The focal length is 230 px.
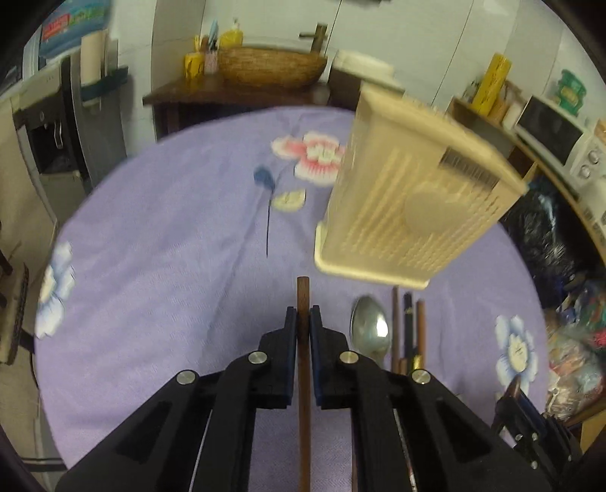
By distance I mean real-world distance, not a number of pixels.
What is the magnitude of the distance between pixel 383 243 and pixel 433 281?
0.110m

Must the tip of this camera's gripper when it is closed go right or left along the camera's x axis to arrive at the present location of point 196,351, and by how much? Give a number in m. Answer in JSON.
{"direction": "left", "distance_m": 0.079}

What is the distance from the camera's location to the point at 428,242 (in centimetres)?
17.5

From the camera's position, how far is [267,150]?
323mm

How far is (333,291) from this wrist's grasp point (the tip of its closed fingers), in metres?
0.080

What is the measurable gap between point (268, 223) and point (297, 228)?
0.101ft

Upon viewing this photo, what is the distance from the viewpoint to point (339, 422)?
0.453 ft

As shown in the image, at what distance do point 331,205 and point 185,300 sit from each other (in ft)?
0.492

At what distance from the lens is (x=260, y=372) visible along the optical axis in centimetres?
7.3

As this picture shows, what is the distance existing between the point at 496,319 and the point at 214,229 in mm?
370

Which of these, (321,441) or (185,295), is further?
(185,295)

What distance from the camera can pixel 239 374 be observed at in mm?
69

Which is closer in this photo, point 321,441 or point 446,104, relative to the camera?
point 321,441

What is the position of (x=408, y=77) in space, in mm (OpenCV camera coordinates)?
(508, -859, 791)

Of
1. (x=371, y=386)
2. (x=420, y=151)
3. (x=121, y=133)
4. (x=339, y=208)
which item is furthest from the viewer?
(x=121, y=133)

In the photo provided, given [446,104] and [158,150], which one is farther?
[446,104]

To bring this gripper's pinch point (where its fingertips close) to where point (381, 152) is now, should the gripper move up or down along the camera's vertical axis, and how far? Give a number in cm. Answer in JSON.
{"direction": "up", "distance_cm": 9.2}

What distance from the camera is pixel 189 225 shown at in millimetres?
214

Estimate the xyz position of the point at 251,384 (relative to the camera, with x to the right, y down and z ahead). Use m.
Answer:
(-0.017, 0.043, 0.067)

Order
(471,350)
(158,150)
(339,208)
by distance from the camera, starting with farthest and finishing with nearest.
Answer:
(158,150)
(471,350)
(339,208)

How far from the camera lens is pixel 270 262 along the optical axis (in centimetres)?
21.0

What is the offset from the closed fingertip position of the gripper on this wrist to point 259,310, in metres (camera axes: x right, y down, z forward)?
(-0.035, 0.010, 0.050)

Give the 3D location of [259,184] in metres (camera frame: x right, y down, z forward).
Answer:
(-0.054, -0.084, 0.270)

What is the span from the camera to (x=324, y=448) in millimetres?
124

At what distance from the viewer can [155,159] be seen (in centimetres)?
26.9

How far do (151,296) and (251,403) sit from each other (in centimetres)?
15.1

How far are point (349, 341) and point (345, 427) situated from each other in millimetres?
73
